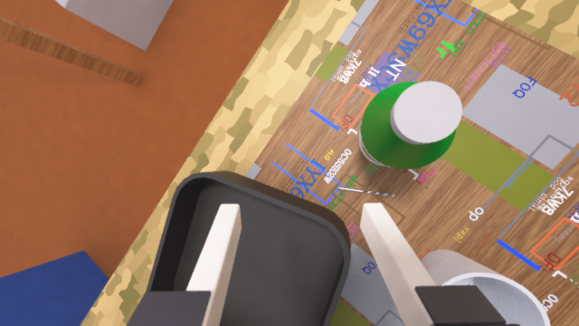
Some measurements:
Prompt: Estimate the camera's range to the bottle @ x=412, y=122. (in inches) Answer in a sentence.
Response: The bottle @ x=412, y=122 appears at a camera distance of 4.7 inches.

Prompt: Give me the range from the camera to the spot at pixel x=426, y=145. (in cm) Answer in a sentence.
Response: Seen from the camera, the spot at pixel x=426, y=145 lies at a depth of 13.6 centimeters.

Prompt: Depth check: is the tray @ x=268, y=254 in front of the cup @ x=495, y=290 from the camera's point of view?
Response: No

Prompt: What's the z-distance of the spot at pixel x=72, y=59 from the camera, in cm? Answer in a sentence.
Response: From the lens, the spot at pixel x=72, y=59 is about 101.6 centimeters away.

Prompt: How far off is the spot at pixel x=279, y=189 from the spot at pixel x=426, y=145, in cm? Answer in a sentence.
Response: Measured point to point, the spot at pixel x=426, y=145 and the spot at pixel x=279, y=189 are 18.6 centimeters apart.

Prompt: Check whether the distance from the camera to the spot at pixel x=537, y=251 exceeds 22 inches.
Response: No

